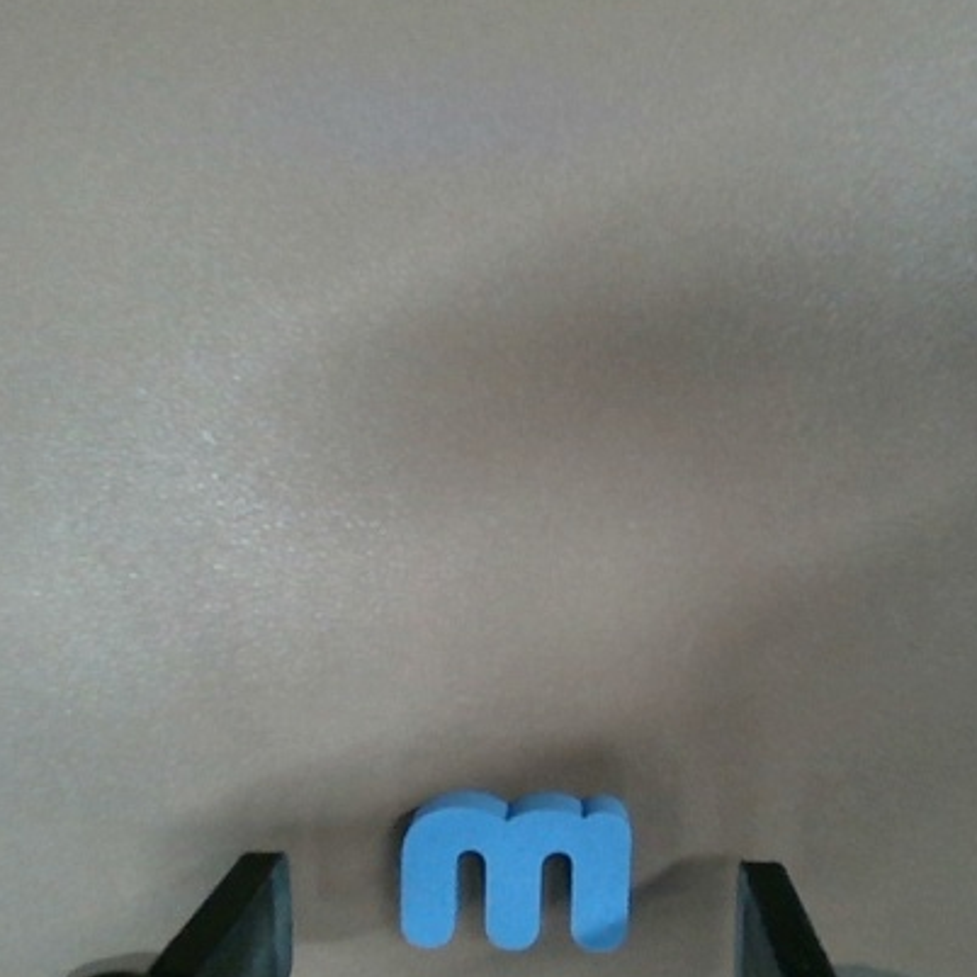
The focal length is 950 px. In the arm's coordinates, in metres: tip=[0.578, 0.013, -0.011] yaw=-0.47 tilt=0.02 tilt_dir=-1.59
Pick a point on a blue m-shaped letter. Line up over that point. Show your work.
Blue m-shaped letter: at (516, 873)
Spot straight below the gripper: (512, 920)
Offset right in the image: about 0.002 m
Offset up in the image: about 0.014 m
Image right, in the arm's axes = (cos(yaw), sin(yaw)) = (cos(-0.47), sin(-0.47)) = (0.892, -0.453)
Image up, in the arm's axes = (-sin(yaw), cos(yaw)) = (0.453, 0.892)
Move = offset right * image right + offset up * image up = 0.002 * (0.892, -0.453) + 0.014 * (0.453, 0.892) = (0.008, 0.012) m
New position = tip + move = (0.578, 0.013) + (0.008, 0.012) = (0.586, 0.025) m
Distance to move = sqrt(0.008^2 + 0.012^2) = 0.014 m
Lined up before moving (within 0.02 m)? 0.014 < 0.02, so yes
